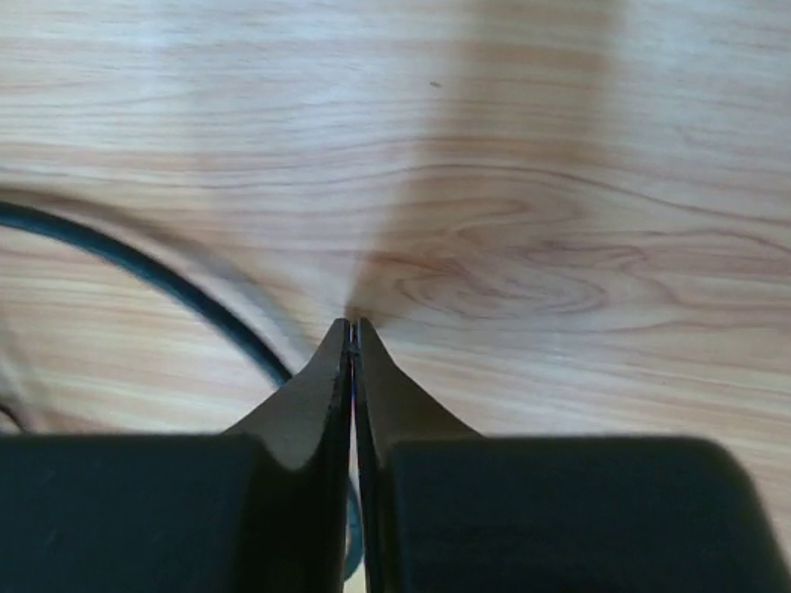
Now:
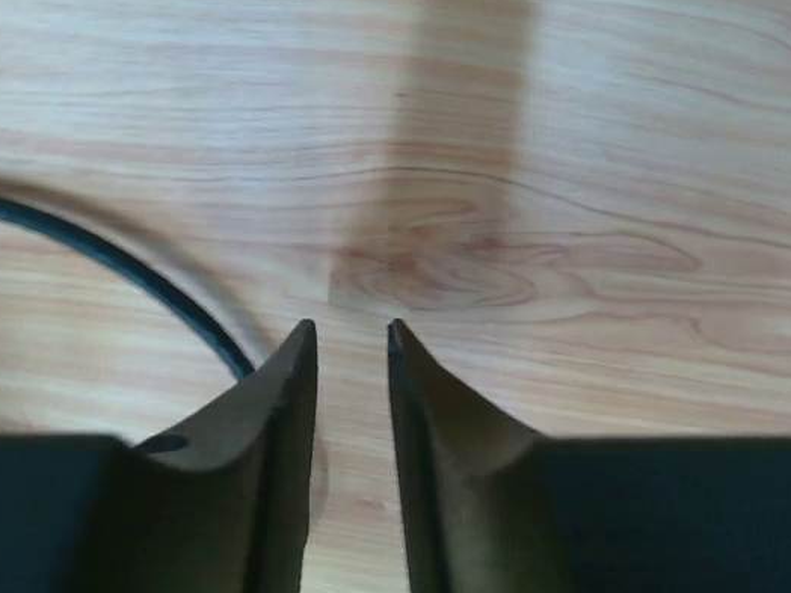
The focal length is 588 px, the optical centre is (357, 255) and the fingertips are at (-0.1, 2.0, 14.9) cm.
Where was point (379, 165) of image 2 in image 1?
[417, 163]
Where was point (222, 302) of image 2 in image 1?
[265, 310]
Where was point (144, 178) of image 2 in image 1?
[172, 187]
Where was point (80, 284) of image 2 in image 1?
[126, 293]
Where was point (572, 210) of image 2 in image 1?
[650, 207]
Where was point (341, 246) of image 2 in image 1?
[381, 252]
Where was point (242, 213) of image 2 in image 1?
[273, 220]
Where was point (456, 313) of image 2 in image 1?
[516, 321]
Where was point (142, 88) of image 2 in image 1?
[160, 94]
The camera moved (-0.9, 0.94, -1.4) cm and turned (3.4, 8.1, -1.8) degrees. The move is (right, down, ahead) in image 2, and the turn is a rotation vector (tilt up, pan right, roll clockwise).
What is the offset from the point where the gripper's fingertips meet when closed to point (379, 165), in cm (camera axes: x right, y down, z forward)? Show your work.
Same point in image 1: (417, 163)
Lens distortion: small
With the camera's turn undone = (417, 163) rotated by (-3.4, -8.1, 1.8) degrees = (336, 199)
Shift in x = 336 − 379 = -43 px
Pixels from centre = 336 − 357 = -21 px
Depth = (focal length × move right − pixels from centre × move ahead) ÷ shift = (588 × (-0.9) − (-21) × (-1.4)) ÷ (-43) = (-529.2 − 29.4) ÷ (-43) = -558.6 ÷ (-43) = 13.0 cm
Right of the camera = (x − centre x) × depth ÷ focal length = (379 − 357) × 13.0 ÷ 588 = 0.5 cm
Down from the camera = (y − centre y) × depth ÷ focal length = (165 − 255) × 13.0 ÷ 588 = -2.0 cm
Offset = (right, down, depth) − fingertips = (0.5, -2.0, 13.0) − (-0.1, 2.0, 14.9) = (0.6, -4.0, -1.9) cm
Between the fingers? no
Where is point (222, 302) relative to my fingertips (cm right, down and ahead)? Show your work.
Same point in image 1: (265, 310)
Lens distortion: small
With the camera's turn undone = (265, 310) rotated by (-3.4, -8.1, 1.8) degrees = (174, 344)
Shift in x = 174 − 222 = -48 px
Pixels from centre = 174 − 357 = -183 px
Depth = (focal length × move right − pixels from centre × move ahead) ÷ shift = (588 × (-0.9) − (-183) × (-1.4)) ÷ (-48) = (-529.2 − 256.2) ÷ (-48) = -785.4 ÷ (-48) = 16.4 cm
Right of the camera = (x − centre x) × depth ÷ focal length = (222 − 357) × 16.4 ÷ 588 = -3.8 cm
Down from the camera = (y − centre y) × depth ÷ focal length = (302 − 255) × 16.4 ÷ 588 = 1.3 cm
Offset = (right, down, depth) − fingertips = (-3.8, 1.3, 16.4) − (-0.1, 2.0, 14.9) = (-3.7, -0.7, 1.5) cm
Between the fingers? no
